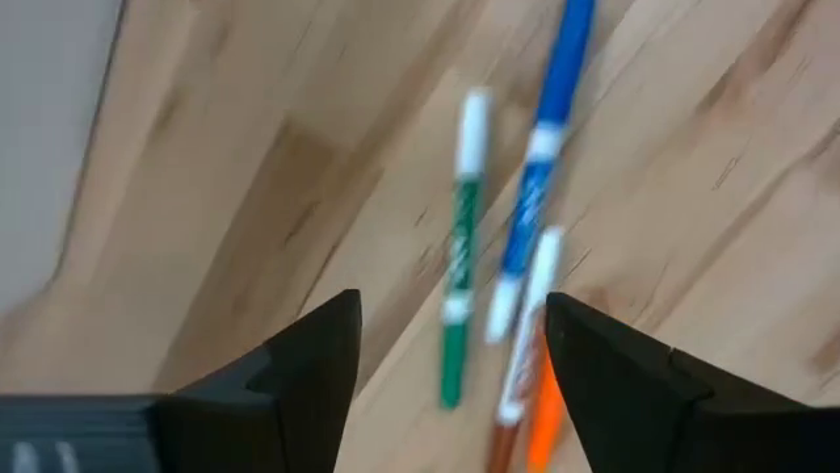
1. Compute the distance between the fingertips and the white-barrelled marker located at x=525, y=334. Round it.
8 cm from the fingertips.
2. What's the sideways correction so the jaws line up with the orange marker located at x=541, y=423? Round it.
Maybe 4 cm to the right.
3. By how much, and which way, is the blue marker located at x=545, y=132 off to the side of the gripper? Round it.
3 cm to the right, approximately.
4. From the tips of the fingers, how far is it to the green marker located at x=458, y=250? Round it.
Around 6 cm to the green marker located at x=458, y=250.
5. image from the wrist: is it up or down to get on the orange marker located at x=541, y=423
That's a move down.
6. Vertical misalignment, gripper frame, to the blue marker located at x=545, y=132: how much and which way? Round it.
Should be 4 cm up.
